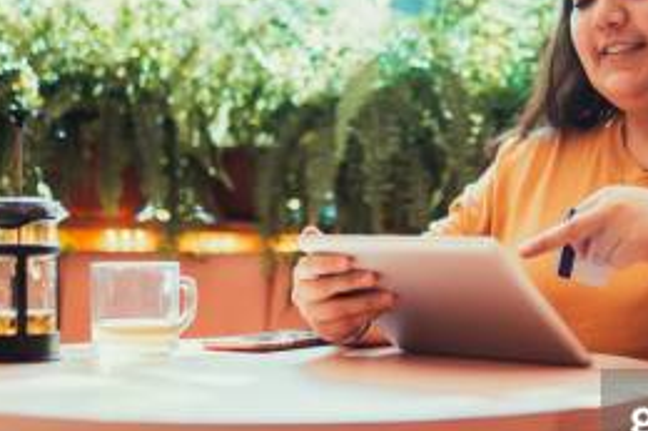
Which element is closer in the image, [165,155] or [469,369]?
[469,369]

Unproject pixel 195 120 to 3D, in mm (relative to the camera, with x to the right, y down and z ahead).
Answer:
(-289, -215, 2873)

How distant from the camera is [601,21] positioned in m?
1.68

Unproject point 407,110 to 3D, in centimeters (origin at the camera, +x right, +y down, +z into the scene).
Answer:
(19, -24, 279)

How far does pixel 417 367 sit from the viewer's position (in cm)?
141

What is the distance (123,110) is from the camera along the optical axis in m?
2.84

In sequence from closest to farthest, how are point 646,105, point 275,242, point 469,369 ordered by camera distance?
point 469,369 → point 646,105 → point 275,242

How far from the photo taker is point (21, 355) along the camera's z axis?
150 cm

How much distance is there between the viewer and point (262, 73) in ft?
9.54

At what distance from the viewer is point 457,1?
9.60ft

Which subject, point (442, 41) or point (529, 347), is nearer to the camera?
point (529, 347)

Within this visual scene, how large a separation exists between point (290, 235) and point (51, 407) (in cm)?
180

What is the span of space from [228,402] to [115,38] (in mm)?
1919

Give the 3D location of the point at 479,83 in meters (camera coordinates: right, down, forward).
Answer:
(0.36, -0.30, 2.83)

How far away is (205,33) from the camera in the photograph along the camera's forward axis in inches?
115

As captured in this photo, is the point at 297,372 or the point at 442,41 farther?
the point at 442,41

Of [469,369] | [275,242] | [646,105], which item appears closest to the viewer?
[469,369]

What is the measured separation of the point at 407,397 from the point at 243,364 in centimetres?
35

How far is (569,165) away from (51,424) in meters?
1.03

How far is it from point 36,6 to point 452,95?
98cm

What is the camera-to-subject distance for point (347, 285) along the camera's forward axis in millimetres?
1489

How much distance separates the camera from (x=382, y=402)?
1114 mm

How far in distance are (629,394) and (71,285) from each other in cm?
195
